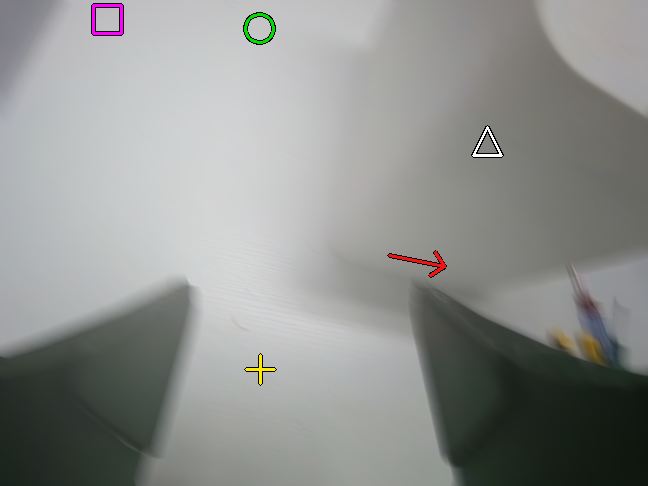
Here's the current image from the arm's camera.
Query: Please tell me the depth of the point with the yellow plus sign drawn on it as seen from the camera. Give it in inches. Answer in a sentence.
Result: It's 13.8 inches away.
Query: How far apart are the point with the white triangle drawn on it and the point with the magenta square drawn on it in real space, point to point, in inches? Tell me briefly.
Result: 16.2 inches or so.
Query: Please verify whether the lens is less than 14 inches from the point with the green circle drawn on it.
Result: no
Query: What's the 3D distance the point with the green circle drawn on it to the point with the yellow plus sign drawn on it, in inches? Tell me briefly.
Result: Approximately 14.6 inches.
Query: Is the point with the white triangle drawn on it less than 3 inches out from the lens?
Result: no
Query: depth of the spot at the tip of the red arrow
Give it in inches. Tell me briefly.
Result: 14.2 inches.
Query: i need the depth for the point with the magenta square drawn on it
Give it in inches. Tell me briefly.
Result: Maybe 16.0 inches.
